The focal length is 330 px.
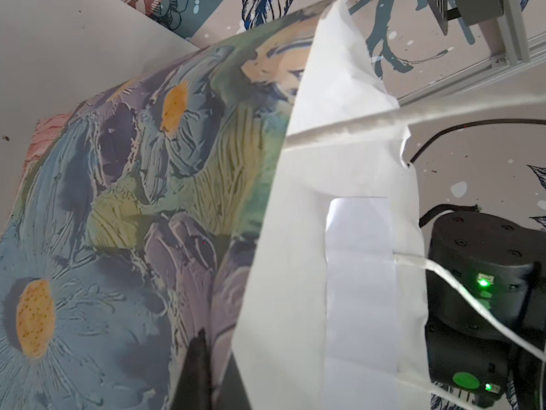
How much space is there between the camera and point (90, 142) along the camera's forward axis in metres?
0.137

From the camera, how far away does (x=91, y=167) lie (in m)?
0.133

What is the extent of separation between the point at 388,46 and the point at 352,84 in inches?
24.68

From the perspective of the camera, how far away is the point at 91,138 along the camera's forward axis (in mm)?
137

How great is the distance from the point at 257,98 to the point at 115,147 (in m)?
0.070

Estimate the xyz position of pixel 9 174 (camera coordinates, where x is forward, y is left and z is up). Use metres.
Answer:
(0.273, 0.254, 0.026)

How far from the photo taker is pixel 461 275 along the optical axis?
249 millimetres

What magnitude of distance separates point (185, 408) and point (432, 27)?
788 mm

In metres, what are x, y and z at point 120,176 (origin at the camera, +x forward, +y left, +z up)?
(0.122, 0.061, 0.010)

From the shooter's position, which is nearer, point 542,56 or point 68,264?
point 68,264

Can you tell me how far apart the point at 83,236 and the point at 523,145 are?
0.879m

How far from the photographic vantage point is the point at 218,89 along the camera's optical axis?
0.104 metres

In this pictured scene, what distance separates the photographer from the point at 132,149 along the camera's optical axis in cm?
12.2

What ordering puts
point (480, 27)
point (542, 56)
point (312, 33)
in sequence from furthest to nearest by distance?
point (542, 56) > point (480, 27) > point (312, 33)

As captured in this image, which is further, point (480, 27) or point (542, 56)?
point (542, 56)

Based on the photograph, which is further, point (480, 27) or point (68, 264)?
point (480, 27)

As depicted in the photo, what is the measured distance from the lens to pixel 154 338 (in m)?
0.103

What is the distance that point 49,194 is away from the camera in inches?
5.72

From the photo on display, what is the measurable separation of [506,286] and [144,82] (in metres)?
0.242

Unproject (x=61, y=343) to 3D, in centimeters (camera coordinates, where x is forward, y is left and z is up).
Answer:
(12.3, 8.4, -5.2)

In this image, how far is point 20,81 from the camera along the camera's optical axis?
0.296 m

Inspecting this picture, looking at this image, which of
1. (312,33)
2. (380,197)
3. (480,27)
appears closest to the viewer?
(312,33)

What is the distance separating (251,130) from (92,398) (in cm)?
10.2
